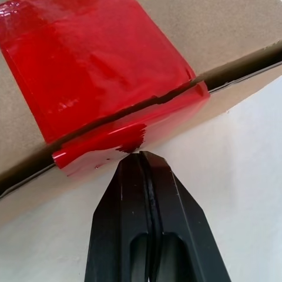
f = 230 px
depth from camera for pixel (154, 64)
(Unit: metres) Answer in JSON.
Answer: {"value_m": 0.070}
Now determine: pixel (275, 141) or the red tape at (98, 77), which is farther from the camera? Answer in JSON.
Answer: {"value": "pixel (275, 141)"}
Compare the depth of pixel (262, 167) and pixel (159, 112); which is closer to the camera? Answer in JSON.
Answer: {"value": "pixel (159, 112)"}
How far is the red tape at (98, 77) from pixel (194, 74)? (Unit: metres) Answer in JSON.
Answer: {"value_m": 0.029}
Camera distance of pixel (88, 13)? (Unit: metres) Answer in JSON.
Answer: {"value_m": 0.074}
